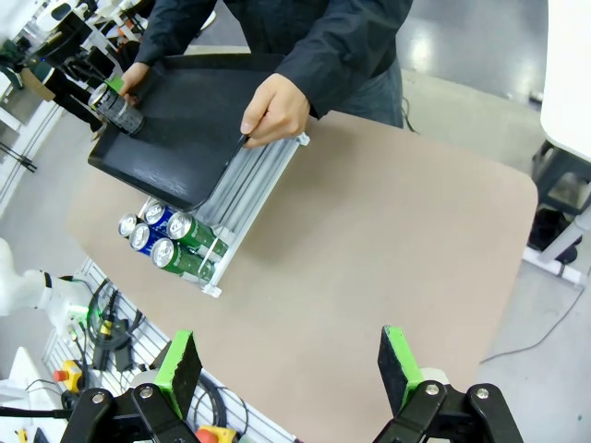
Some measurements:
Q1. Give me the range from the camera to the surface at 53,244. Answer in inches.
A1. 93.7 in.

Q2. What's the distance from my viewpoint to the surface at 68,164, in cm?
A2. 273.5 cm.

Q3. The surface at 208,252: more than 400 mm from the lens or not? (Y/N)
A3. Y.

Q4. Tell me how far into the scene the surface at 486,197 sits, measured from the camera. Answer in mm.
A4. 528 mm.

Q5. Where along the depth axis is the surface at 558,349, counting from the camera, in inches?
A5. 40.6 in.

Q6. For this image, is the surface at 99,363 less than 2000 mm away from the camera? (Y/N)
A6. Y.

